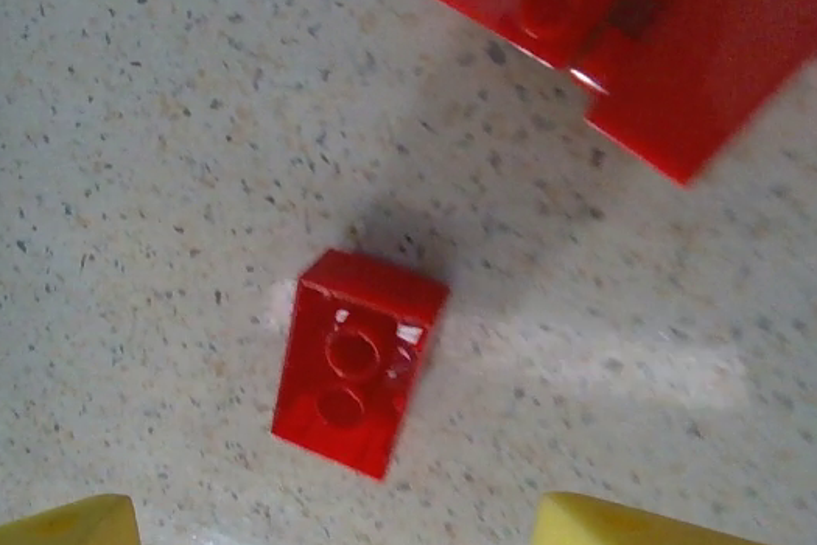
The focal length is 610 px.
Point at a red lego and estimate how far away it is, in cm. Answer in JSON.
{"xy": [364, 310], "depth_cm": 13.3}
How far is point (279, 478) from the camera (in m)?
0.197
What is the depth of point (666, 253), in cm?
12.6
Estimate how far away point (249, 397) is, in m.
0.187
